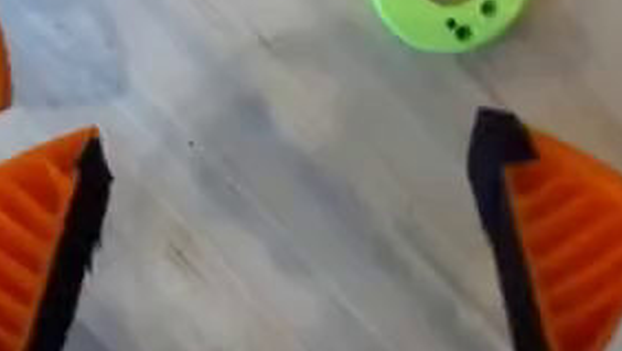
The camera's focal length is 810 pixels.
sensor-to-spot at (144, 1) distance: 0.465m
camera depth of the spot at (479, 327): 0.500m
range to the spot at (294, 27): 0.470m
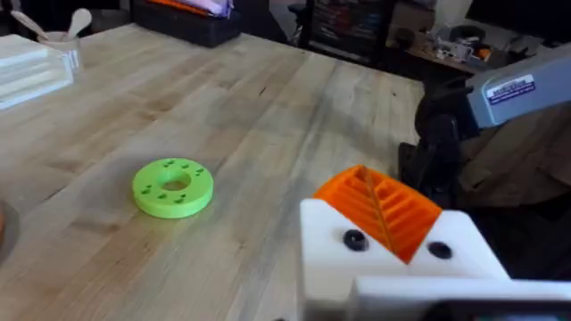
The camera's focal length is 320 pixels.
sensor-to-spot at (374, 16) distance: 1.755m
camera depth of the spot at (272, 176): 0.451m
range to the spot at (270, 31): 1.658m
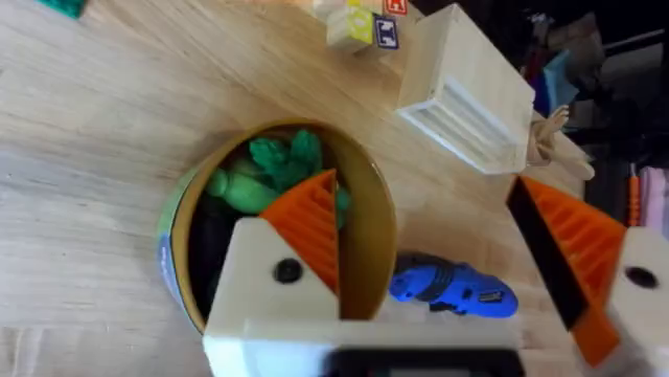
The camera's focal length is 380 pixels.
sensor-to-spot at (520, 257) distance: 0.560m
camera depth of the spot at (155, 212): 0.262m
range to the spot at (197, 231): 0.206m
